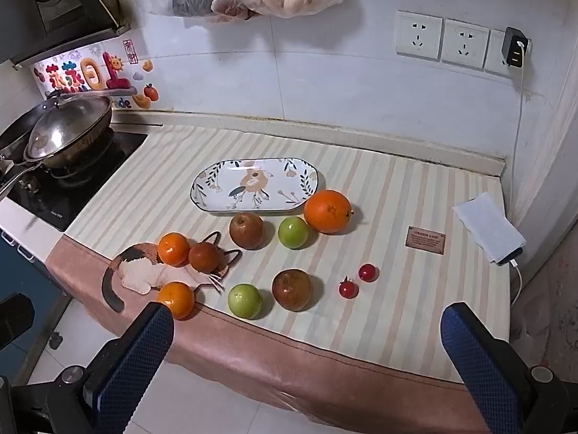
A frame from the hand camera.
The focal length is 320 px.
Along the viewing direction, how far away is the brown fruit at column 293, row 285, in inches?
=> roughly 18.9 in
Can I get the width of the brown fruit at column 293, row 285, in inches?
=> roughly 2.4 in
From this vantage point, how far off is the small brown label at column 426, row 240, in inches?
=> roughly 22.6 in
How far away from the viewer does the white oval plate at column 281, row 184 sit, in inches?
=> roughly 27.3 in
